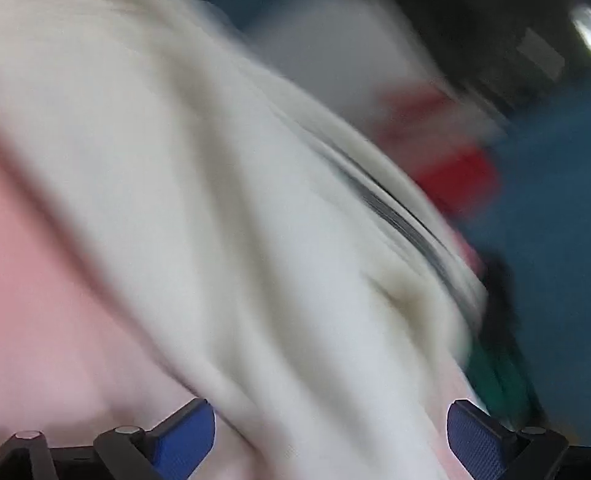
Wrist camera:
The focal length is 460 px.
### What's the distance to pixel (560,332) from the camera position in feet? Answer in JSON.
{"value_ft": 5}

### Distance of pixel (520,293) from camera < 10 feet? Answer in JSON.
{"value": true}

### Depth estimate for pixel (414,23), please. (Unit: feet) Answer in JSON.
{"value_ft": 5}

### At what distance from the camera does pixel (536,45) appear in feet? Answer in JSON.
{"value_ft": 5}

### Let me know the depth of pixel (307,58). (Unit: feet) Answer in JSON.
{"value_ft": 5}

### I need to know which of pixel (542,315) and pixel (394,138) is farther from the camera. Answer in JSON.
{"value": "pixel (542,315)"}

